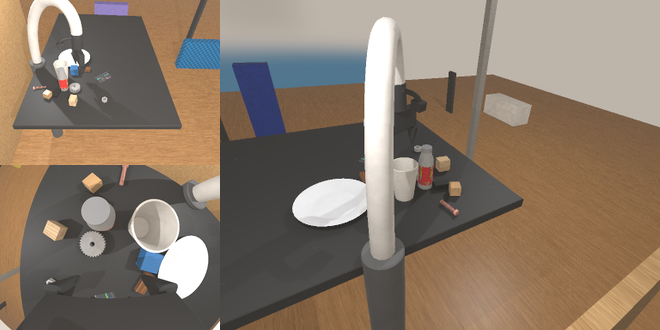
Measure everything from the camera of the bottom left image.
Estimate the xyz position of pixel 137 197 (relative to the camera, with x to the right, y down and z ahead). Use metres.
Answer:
(0.065, -0.117, 0.218)

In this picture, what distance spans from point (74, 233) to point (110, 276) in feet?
0.452

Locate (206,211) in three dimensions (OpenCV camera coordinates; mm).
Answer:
(307, -116, 212)

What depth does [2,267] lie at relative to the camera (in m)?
1.170

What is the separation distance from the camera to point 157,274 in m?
0.247

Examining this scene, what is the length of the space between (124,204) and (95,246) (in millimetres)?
118

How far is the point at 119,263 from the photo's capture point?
244 mm

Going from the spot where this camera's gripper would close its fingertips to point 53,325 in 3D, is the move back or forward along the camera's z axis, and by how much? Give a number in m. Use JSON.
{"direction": "back", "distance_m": 0.103}

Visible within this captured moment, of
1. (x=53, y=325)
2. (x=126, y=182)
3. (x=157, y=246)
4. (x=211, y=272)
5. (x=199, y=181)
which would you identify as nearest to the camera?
(x=53, y=325)

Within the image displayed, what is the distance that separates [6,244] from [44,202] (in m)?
1.752

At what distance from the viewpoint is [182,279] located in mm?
245

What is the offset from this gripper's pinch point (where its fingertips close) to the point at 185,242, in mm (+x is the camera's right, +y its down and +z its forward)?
(193, -57, 67)

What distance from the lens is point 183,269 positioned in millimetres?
239

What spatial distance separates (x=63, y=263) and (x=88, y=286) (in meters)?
0.089

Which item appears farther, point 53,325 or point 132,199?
point 132,199

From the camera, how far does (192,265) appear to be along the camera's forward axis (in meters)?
0.237

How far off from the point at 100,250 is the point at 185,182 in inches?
29.23

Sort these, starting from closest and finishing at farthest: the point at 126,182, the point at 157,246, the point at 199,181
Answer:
the point at 157,246, the point at 126,182, the point at 199,181

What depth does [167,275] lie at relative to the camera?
240mm

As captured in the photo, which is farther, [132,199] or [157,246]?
[132,199]

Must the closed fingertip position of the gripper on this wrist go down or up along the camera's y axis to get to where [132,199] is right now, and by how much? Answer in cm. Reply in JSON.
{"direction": "up", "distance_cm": 15.6}

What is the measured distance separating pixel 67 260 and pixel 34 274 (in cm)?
14.1

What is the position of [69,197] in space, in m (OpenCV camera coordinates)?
(-0.098, -0.122, 0.221)

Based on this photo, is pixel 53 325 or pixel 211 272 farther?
pixel 211 272

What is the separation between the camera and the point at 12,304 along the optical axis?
1.321 m

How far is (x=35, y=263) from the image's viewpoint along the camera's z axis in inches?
9.93

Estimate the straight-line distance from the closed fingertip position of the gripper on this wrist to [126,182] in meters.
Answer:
0.212
